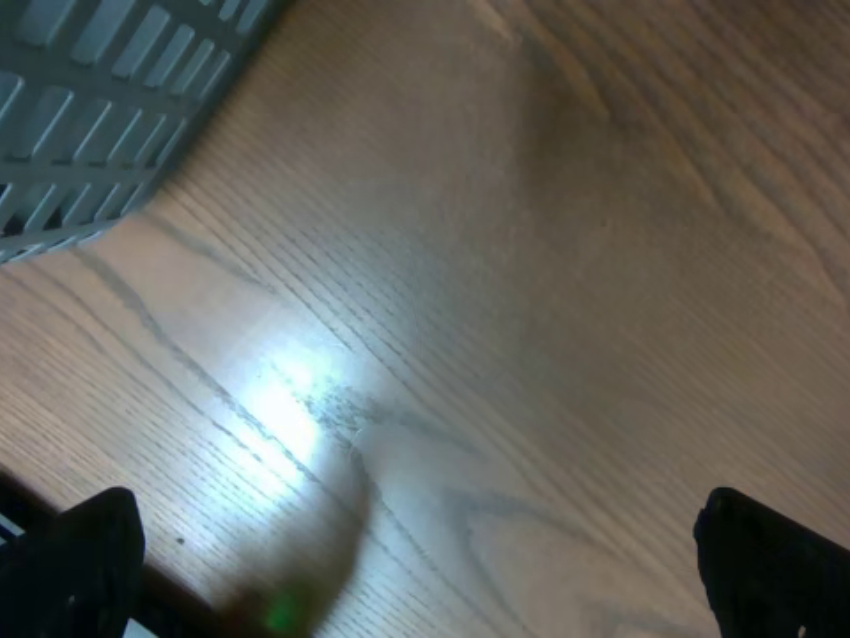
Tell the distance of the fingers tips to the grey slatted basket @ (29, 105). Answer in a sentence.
The gap from the gripper tips to the grey slatted basket is around 0.163 m.
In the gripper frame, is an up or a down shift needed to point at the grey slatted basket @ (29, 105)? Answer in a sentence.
In the gripper's own frame, pointing straight at the grey slatted basket @ (29, 105) requires the gripper to move up.
